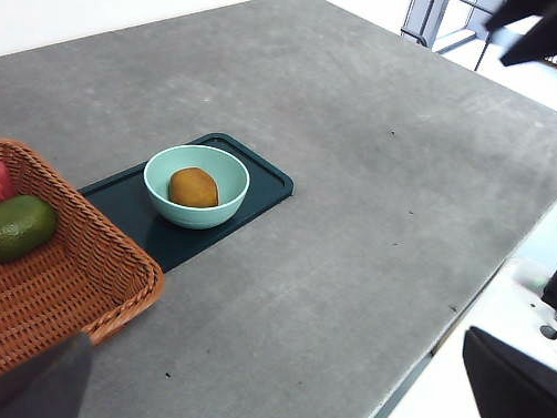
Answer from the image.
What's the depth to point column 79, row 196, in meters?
about 0.519 meters
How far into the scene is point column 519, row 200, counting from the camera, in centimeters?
about 74.7 centimeters
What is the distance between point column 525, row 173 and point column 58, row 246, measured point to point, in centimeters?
about 68.7 centimeters
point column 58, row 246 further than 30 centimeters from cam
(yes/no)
yes
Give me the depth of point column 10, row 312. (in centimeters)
about 46.6 centimeters
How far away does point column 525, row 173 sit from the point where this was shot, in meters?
about 0.802 meters
